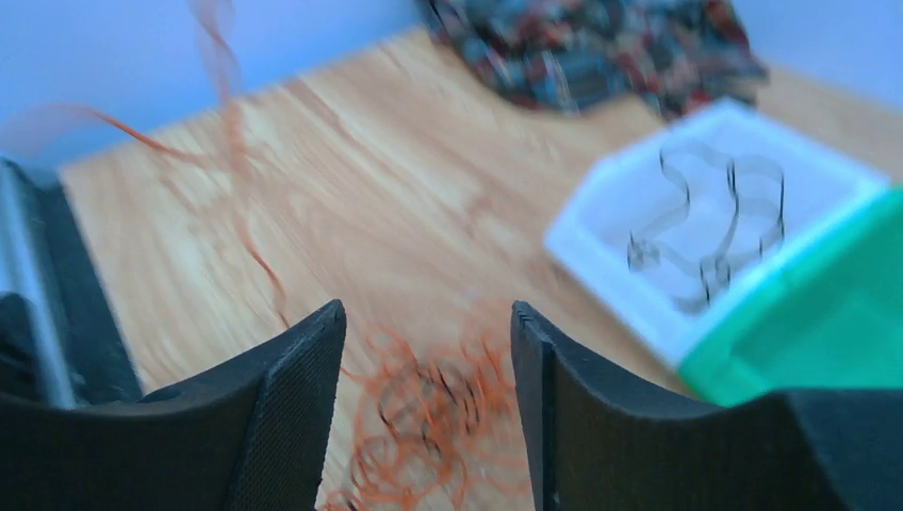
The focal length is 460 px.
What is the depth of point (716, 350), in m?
0.251
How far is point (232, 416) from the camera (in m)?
0.070
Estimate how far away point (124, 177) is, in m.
0.446
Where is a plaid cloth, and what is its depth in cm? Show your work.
Location: (559, 53)
Opposite edges: (464, 59), (756, 59)
Size in pixels = 756 − 464 = 292 px
Real size ≈ 34.3 cm
Depth = focal length × real size ÷ size in pixels = 460 × 34.3 ÷ 292 = 54.0 cm
